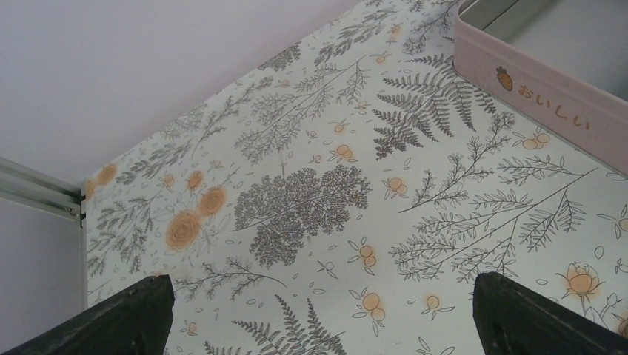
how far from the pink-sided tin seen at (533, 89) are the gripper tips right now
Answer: approximately 22.4 centimeters
